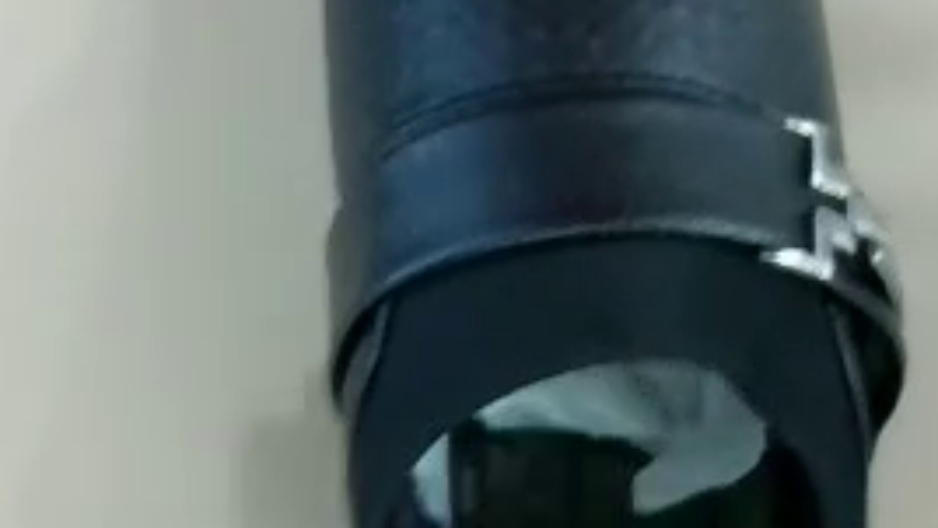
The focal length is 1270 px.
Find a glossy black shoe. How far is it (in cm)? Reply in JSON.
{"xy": [614, 295], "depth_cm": 15.1}
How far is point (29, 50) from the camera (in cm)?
25.5
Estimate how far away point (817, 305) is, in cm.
15.6
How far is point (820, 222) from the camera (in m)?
0.158
